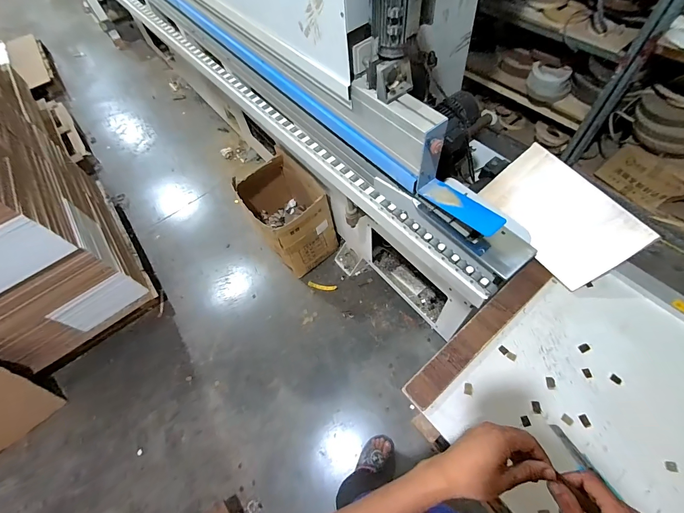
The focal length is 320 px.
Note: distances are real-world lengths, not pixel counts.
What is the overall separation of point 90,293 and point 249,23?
158.2 centimetres

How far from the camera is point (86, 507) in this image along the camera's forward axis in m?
1.486

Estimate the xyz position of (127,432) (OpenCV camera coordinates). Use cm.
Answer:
(-109.1, 89.7, 163.5)

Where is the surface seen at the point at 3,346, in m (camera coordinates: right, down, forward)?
(-1.660, 0.439, 1.573)

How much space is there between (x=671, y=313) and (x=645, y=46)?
56.52 inches

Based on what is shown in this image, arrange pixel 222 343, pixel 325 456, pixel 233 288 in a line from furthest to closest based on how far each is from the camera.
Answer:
pixel 233 288 → pixel 222 343 → pixel 325 456

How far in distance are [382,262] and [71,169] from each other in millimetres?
2066

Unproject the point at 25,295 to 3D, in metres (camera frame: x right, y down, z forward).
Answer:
(-1.530, 0.190, 1.552)

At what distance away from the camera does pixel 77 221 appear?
64.14 inches

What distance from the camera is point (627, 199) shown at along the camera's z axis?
202.6cm

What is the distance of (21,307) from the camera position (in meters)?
1.555

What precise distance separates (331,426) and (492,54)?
2.505m

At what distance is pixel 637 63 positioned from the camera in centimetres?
159.5

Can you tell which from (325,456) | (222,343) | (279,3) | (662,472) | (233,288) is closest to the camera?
(662,472)

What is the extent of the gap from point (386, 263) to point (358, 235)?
0.400m

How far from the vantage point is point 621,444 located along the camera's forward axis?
0.716 meters

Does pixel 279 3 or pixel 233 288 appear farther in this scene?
pixel 233 288

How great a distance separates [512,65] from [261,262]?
2083 mm

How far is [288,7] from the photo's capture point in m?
0.947

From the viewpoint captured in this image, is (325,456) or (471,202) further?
(325,456)

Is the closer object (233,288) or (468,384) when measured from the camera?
(468,384)

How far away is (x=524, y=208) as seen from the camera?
39.10 inches

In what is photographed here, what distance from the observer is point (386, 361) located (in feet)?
5.501
